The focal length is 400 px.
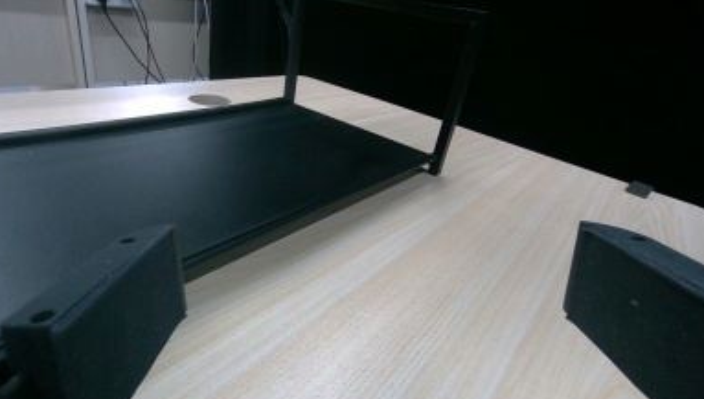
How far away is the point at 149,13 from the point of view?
58.19 inches

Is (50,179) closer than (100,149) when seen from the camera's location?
Yes

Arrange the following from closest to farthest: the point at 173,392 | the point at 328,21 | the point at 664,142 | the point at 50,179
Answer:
the point at 173,392 < the point at 50,179 < the point at 664,142 < the point at 328,21

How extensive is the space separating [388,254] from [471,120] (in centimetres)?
87.4

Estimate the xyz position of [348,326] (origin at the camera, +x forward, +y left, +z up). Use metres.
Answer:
(0.186, 0.002, -0.059)

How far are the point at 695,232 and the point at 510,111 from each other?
0.661 metres

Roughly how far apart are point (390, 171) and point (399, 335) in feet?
0.515

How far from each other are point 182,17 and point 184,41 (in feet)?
0.295

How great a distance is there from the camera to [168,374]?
14.7 centimetres

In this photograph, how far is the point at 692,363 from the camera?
2.54 inches

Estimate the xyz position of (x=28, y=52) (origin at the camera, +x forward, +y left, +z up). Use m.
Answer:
(1.238, 1.026, 0.466)

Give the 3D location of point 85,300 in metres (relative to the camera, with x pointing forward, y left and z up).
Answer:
(0.060, 0.041, -0.016)

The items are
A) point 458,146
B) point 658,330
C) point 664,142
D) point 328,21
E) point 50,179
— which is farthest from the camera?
point 328,21

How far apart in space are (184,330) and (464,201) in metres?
0.241

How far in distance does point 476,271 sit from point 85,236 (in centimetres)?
21.8

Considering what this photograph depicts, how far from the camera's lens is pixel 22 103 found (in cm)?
37.2

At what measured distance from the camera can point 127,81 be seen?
1.503m

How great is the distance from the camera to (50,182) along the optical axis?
0.770 feet

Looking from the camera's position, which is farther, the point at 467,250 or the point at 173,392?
the point at 467,250

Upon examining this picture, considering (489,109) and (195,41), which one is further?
(195,41)

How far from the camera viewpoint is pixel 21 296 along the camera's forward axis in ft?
0.511

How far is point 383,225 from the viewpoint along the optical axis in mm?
275

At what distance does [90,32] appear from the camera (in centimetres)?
134.4
